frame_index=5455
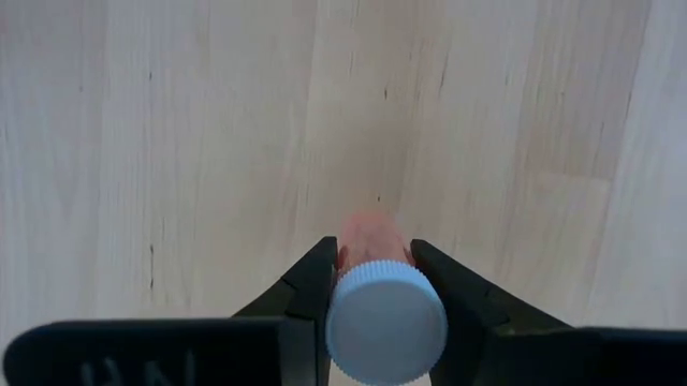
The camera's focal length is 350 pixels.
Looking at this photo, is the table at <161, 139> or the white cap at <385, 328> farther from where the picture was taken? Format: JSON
{"result": "table"}
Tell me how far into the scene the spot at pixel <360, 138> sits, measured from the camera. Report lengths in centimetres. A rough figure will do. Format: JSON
{"result_cm": 16}
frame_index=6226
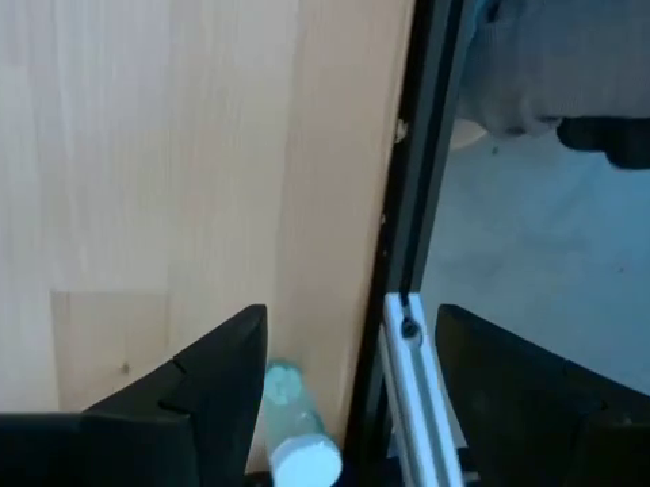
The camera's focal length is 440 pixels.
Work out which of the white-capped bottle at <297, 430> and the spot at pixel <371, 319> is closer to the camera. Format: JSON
{"result": "white-capped bottle at <297, 430>"}
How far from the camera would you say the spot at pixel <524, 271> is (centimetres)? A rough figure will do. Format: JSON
{"result_cm": 120}
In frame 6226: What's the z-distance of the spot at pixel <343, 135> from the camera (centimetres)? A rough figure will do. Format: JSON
{"result_cm": 19}
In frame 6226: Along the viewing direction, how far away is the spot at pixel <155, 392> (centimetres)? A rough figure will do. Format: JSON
{"result_cm": 6}
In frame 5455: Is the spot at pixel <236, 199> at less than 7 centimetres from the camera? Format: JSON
{"result": false}
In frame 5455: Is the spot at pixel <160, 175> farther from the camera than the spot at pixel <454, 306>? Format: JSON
{"result": true}
